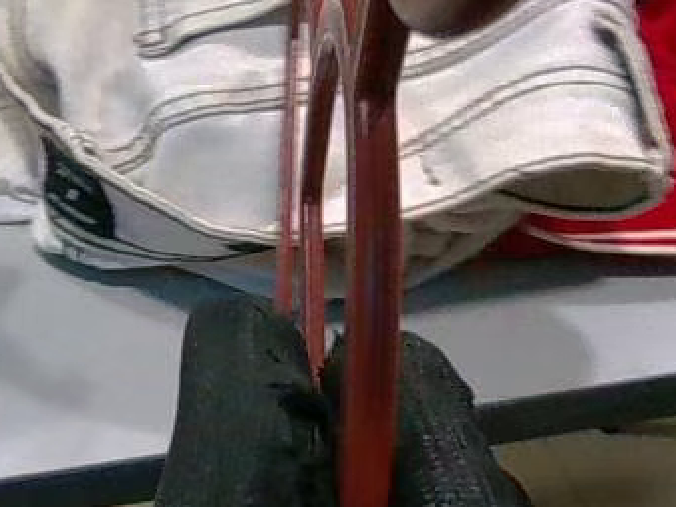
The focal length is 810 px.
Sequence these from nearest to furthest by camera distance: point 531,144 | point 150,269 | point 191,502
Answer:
point 191,502 → point 531,144 → point 150,269

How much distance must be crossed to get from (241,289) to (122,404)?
5.2 centimetres

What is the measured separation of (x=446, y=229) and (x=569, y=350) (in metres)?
0.048

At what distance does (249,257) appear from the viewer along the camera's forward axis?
9.14 inches

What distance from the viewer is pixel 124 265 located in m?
0.254

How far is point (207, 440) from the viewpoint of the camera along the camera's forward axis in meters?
0.064

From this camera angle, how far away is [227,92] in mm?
250

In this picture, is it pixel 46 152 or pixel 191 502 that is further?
pixel 46 152

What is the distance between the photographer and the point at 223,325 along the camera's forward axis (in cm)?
8.2

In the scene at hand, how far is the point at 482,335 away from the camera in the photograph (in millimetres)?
234

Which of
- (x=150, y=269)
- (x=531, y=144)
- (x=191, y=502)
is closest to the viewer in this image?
(x=191, y=502)

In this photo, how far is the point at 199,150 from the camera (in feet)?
0.792

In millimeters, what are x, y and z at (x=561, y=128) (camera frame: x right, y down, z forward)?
(56, -31, 209)

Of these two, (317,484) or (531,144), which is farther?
(531,144)

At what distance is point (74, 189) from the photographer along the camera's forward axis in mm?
247

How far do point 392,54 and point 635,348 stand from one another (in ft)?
0.609

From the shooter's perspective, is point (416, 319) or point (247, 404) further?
point (416, 319)

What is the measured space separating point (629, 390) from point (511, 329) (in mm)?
35

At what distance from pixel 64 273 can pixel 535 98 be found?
0.535ft

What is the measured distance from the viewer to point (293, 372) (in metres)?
0.074

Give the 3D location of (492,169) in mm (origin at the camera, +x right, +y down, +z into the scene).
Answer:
(38, -20, 204)

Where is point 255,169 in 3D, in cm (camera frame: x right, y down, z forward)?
(-2.5, -2.4, 23.6)

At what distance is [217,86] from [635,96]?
4.74 inches
